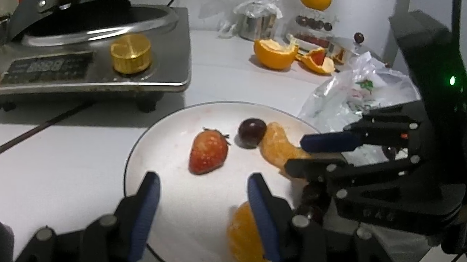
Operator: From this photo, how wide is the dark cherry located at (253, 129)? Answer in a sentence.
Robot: In reality, the dark cherry located at (253, 129) is 2.5 centimetres wide.
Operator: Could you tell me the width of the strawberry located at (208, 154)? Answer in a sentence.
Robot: The span of the strawberry located at (208, 154) from edge to edge is 2.9 centimetres.
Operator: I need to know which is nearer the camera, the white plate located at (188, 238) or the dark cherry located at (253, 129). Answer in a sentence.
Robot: For the white plate located at (188, 238) versus the dark cherry located at (253, 129), closer to the camera is the white plate.
